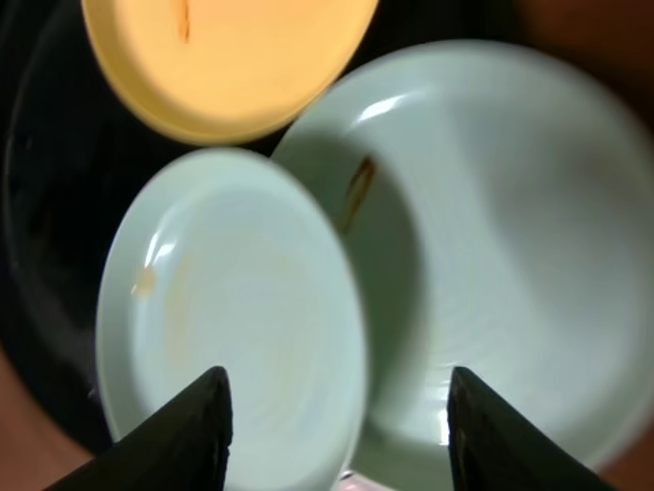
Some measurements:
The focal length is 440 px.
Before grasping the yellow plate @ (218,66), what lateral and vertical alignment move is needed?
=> 2.5 inches left, then 2.3 inches up
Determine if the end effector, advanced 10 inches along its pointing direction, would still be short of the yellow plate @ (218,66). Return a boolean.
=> false
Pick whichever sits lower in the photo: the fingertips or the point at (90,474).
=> the point at (90,474)
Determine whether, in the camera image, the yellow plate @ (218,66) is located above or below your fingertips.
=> above
